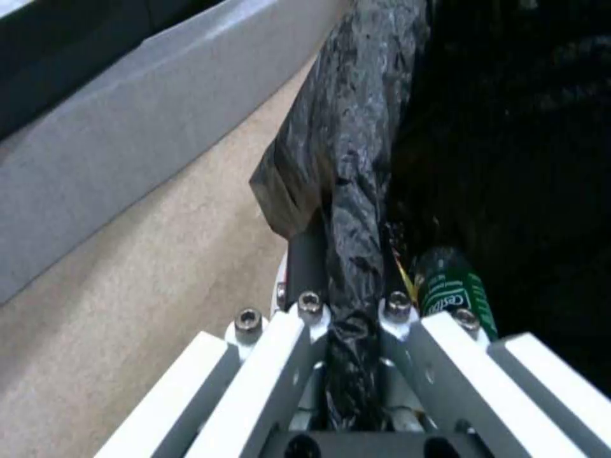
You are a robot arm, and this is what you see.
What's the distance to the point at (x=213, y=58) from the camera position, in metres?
0.534
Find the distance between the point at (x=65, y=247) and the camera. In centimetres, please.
48.1
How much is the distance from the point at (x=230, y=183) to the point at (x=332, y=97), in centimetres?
48.9
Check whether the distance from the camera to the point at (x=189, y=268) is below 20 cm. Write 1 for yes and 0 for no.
0
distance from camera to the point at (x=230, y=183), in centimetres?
58.7
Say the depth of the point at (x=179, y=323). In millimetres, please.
453
